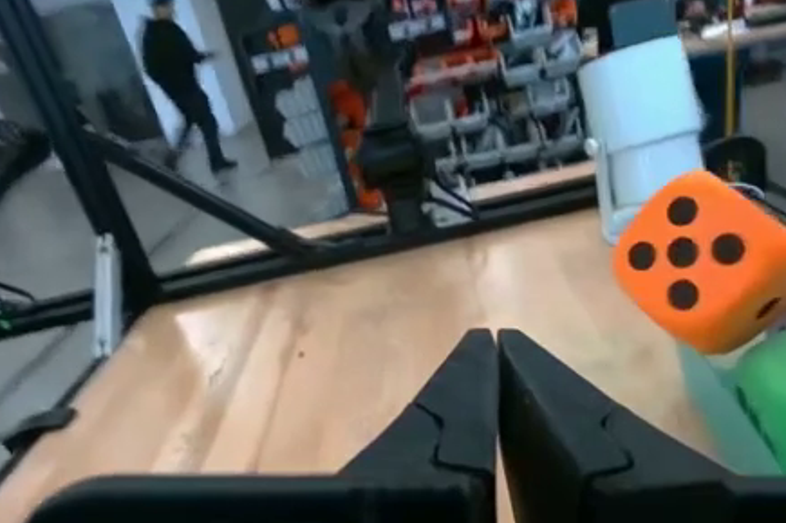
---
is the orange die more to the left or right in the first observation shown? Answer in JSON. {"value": "right"}
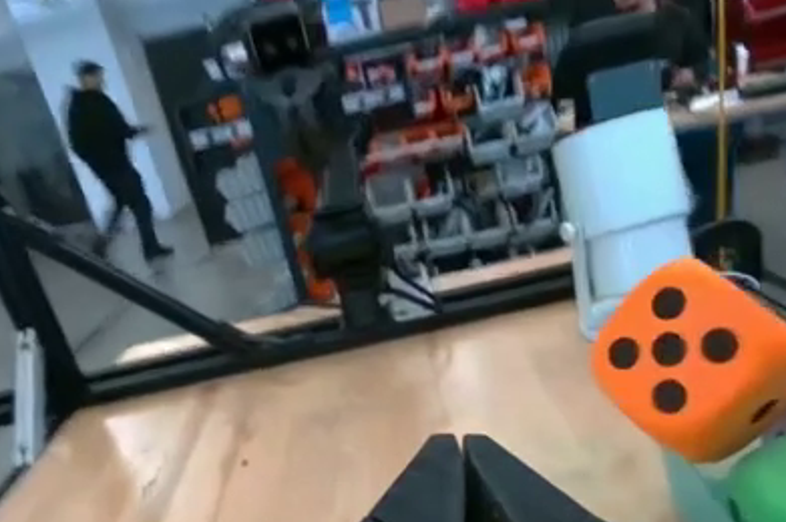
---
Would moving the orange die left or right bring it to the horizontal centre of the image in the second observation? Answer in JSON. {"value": "left"}
